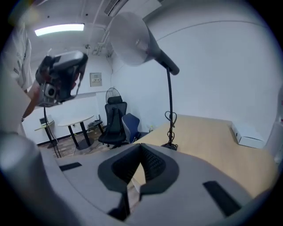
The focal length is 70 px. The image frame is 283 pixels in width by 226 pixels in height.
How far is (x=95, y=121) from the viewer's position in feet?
7.15

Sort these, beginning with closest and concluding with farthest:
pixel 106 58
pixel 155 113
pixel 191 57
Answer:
pixel 191 57
pixel 155 113
pixel 106 58

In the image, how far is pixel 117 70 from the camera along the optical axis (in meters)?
2.12

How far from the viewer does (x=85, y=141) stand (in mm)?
1452

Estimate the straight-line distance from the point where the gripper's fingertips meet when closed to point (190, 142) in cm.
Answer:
45.2

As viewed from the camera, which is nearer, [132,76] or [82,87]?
[132,76]

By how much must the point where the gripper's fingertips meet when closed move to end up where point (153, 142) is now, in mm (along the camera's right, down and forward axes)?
(83, 163, 331)

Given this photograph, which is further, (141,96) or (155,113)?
(141,96)

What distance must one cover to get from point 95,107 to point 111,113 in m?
1.52

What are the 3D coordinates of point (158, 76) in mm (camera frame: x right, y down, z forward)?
(294, -636, 1119)

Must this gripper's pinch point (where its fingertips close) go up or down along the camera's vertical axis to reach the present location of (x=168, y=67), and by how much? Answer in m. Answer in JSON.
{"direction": "up", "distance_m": 0.232}

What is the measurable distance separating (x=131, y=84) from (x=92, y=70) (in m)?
1.79

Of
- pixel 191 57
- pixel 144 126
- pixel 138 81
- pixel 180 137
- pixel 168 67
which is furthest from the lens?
pixel 144 126

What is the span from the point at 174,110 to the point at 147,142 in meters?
0.82

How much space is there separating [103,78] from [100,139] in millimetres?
2333

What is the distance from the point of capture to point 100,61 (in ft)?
6.77

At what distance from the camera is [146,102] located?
1.46m

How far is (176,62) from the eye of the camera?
2.696 ft

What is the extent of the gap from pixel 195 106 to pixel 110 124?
1.46 meters

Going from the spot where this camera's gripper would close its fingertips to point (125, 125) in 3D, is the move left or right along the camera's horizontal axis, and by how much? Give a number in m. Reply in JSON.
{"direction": "left", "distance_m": 0.213}

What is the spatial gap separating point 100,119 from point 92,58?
2.45 metres

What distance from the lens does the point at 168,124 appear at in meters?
0.69

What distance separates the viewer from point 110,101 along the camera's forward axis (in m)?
1.40

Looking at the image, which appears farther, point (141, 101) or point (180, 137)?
point (141, 101)

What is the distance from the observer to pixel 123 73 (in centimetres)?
188.4

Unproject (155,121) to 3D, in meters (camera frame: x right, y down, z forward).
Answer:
(0.287, 0.216, 1.390)

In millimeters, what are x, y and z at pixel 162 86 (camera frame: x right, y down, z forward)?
(355, -445, 1111)
